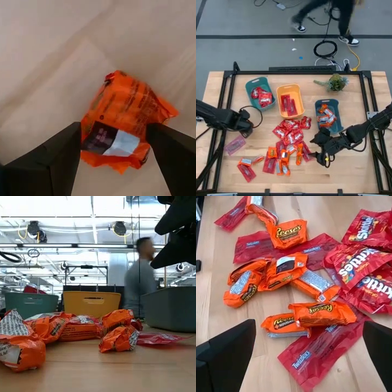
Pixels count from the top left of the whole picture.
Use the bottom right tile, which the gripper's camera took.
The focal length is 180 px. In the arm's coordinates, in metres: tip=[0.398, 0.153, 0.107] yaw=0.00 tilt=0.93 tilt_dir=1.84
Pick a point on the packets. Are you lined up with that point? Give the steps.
Packets: pixel (309, 313)
Where the gripper would land, going straight down: (335, 356)
Offset right in the image ~ -0.020 m
Offset up in the image ~ 0.042 m
Image right, in the arm's axes = (cos(yaw), sin(yaw)) = (cos(0.00), sin(0.00)) = (1.000, 0.000)
Image up, in the arm's axes = (-sin(yaw), cos(yaw)) = (0.000, 1.000)
Move = offset right * image right + offset up * image up = -0.020 * (1.000, 0.000) + 0.042 * (0.000, 1.000) = (-0.020, 0.042) m
New position = tip + move = (0.398, 0.153) + (-0.020, 0.042) = (0.378, 0.195) m
Distance to move = sqrt((-0.020)**2 + 0.042**2) = 0.047 m
Lined up (within 0.02 m)? 0.047 >= 0.02, so no
